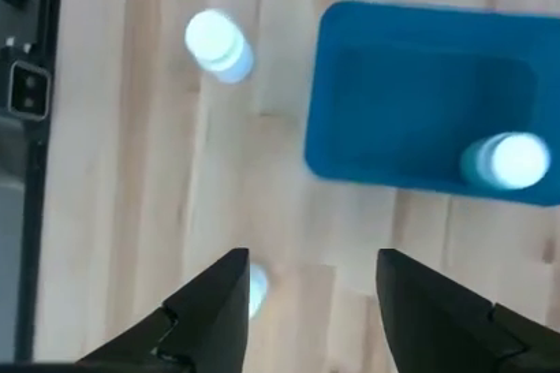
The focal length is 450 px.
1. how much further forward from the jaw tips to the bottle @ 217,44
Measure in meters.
I'd say 0.243 meters.
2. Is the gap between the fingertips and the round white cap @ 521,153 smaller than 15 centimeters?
Nope
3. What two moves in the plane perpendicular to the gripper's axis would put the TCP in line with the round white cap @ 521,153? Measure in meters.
Move 0.149 meters to the right and 0.020 meters down.
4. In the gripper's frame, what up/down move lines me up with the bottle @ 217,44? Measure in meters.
The up/down move of the end effector in its own frame that lines it up with the bottle @ 217,44 is 0.046 meters up.
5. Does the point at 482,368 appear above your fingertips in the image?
Nope.
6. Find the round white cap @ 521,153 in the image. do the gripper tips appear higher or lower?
The gripper tips are lower in the image.
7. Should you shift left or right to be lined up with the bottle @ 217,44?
Hmm, left.
